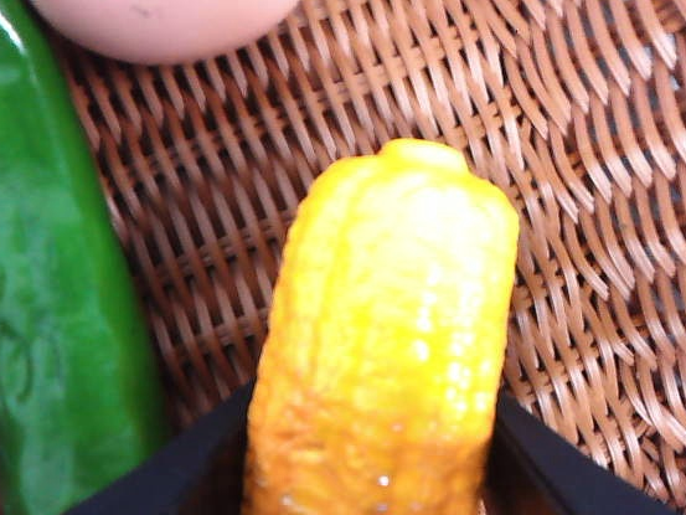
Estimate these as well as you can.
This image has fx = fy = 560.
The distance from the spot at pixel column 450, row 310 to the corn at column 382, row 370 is 14 mm.
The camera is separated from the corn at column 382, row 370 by 86 mm.
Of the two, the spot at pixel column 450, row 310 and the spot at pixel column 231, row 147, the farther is the spot at pixel column 231, row 147.
